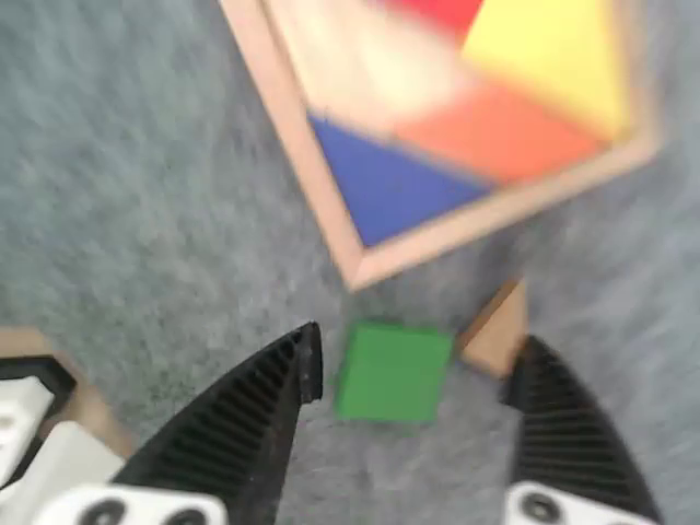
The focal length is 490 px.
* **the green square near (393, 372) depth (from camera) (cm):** 17.7
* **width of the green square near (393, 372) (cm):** 3.9
